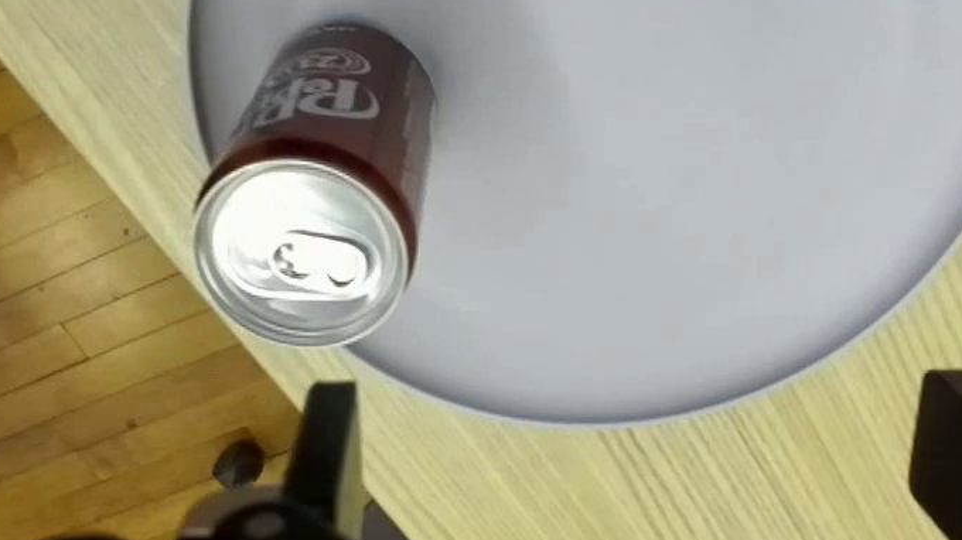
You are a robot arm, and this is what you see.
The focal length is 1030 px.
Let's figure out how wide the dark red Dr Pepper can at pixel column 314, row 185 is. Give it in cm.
Roughly 5.2 cm.
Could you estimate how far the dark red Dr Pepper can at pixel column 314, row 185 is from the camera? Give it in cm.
Somewhere near 24.5 cm.
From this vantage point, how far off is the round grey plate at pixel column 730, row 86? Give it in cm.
Somewhere near 33.6 cm.
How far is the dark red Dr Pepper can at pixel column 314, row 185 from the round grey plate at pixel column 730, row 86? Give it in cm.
Looks like 15.9 cm.
